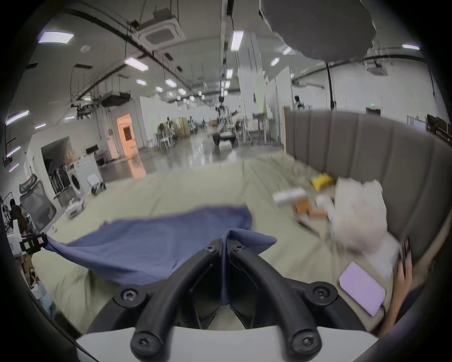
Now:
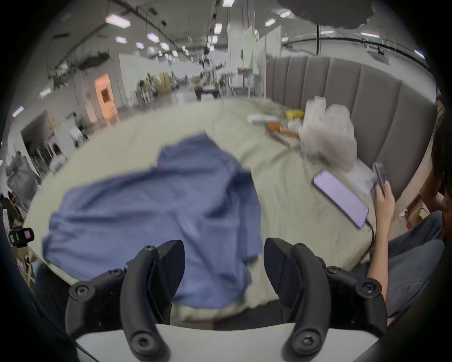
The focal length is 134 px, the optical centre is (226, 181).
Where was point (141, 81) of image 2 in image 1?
[161, 124]
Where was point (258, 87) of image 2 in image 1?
[273, 130]
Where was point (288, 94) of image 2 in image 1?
[311, 152]
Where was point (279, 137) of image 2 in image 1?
[308, 224]
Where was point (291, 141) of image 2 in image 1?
[321, 227]
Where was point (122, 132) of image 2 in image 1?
[140, 195]
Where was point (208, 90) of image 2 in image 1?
[226, 137]
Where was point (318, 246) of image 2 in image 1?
out of view
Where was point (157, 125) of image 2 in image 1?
[176, 196]
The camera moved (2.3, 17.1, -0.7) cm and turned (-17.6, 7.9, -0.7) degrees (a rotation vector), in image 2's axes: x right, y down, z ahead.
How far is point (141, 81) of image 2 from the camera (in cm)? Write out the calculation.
Same point in image 1: (161, 124)
Lens distortion: too large to triangulate
Depth by eye ≈ 404.9 cm
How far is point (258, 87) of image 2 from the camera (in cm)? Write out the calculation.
Same point in image 1: (273, 130)
Lens distortion: too large to triangulate
Depth by eye ≈ 310.9 cm
